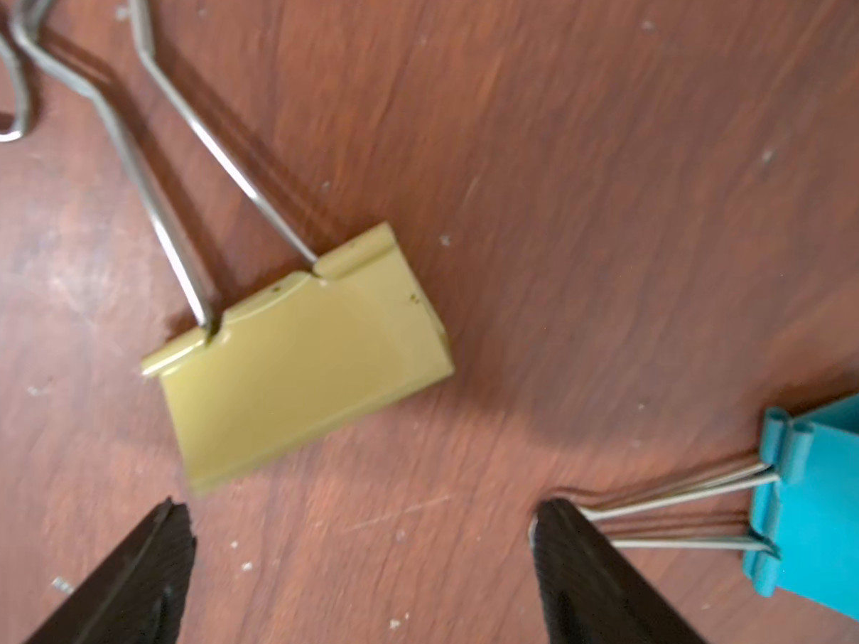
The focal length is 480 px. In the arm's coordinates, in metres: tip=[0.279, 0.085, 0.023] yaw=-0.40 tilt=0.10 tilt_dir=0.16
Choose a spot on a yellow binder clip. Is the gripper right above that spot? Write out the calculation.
Yellow binder clip: at (234, 377)
Going straight down, the gripper lands at: (364, 466)
Offset right in the picture ≈ -0.024 m
Offset up in the picture ≈ 0.031 m
Picture right, in the arm's axes = (cos(yaw), sin(yaw)) = (cos(-0.40), sin(-0.40)) = (0.921, -0.389)
Picture up, in the arm's axes = (-sin(yaw), cos(yaw)) = (0.389, 0.921)
Move = offset right × picture right + offset up × picture up = -0.024 × (0.921, -0.389) + 0.031 × (0.389, 0.921) = (-0.010, 0.038) m
Target = tip + move = (0.279, 0.085) + (-0.010, 0.038) = (0.269, 0.123) m
Length of the move = √((-0.010)² + 0.038²) = 0.039 m
Lined up (within 0.02 m)? 0.039 ≥ 0.02, so no
